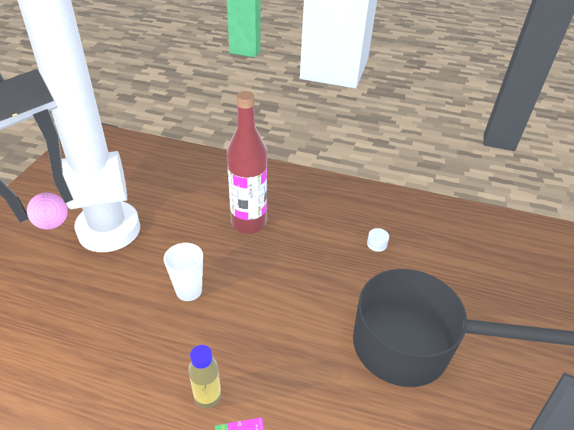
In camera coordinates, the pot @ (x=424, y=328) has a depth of 87.8cm.
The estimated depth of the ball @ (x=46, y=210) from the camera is 51.5cm.
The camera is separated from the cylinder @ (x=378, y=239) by 99.9cm.
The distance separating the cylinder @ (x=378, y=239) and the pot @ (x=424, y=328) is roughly 20.2cm.
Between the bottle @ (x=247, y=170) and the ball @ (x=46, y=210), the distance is 45.2cm.
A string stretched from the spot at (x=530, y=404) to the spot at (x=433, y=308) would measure 20.5cm.
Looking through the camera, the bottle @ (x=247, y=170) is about 92.4cm away.
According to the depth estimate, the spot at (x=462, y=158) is 257.8cm from the camera.
